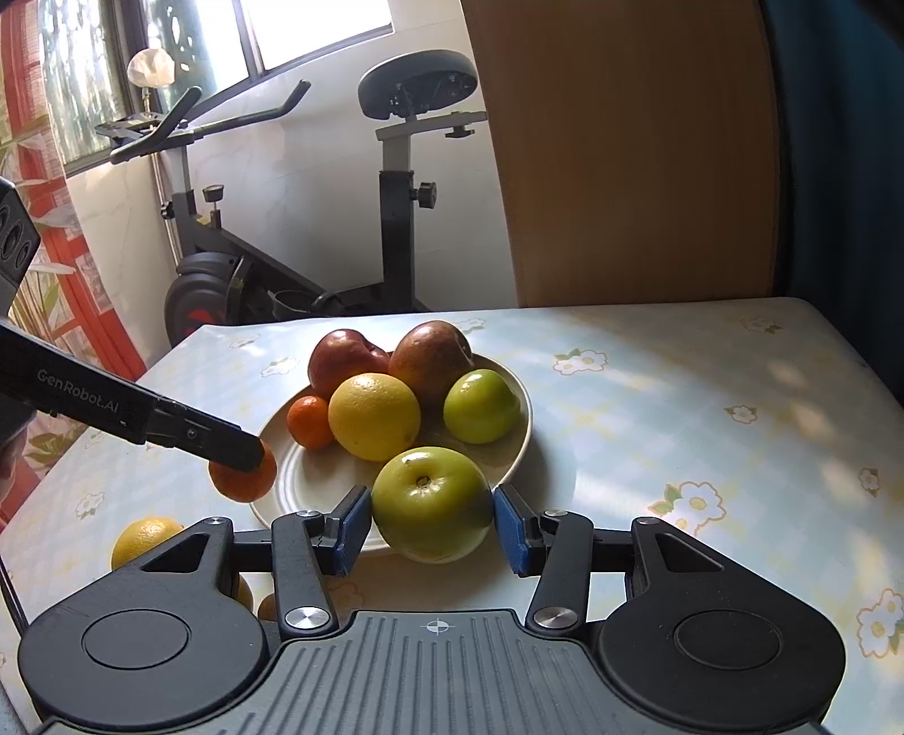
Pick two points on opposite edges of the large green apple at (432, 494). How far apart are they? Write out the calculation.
Physical size ≈ 3.9 cm
Opposite edges: (432, 446), (432, 563)
Size in the image = 563 − 446 = 117 px
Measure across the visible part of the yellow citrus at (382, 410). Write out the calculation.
Physical size ≈ 5.6 cm
Opposite edges: (335, 437), (414, 394)
Size in the image = √((414 − 335)² + (437 − 394)²) = 90 px
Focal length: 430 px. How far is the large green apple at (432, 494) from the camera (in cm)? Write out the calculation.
Depth = focal length × physical size ÷ size in the image = 430 × 3.9 ÷ 117 = 14.3 cm
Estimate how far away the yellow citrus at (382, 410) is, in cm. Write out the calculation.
Depth = focal length × physical size ÷ size in the image = 430 × 5.6 ÷ 90 = 26.8 cm
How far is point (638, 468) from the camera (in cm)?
22.9
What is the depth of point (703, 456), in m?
0.220
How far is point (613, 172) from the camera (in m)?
0.348
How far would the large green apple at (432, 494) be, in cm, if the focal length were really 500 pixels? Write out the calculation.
Depth = focal length × physical size ÷ size in the image = 500 × 3.9 ÷ 117 = 16.7 cm
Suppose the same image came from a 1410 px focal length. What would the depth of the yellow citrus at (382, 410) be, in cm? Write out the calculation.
Depth = focal length × physical size ÷ size in the image = 1410 × 5.6 ÷ 90 = 87.7 cm
